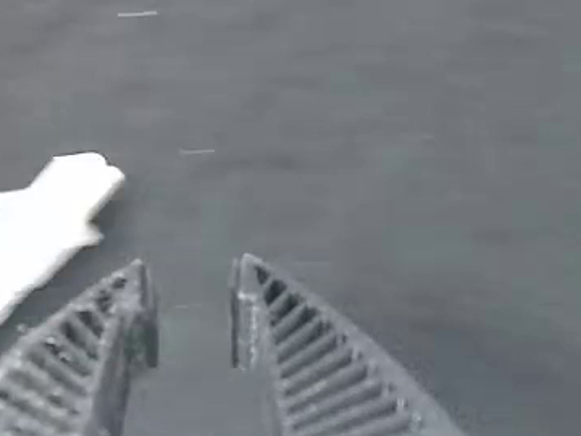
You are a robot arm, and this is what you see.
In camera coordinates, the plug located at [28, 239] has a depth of 17.9 centimetres.
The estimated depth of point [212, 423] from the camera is 16.9 centimetres.
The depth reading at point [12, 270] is 17.7 centimetres.
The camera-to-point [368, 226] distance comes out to 18.3 centimetres.
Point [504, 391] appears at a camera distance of 17.2 centimetres.
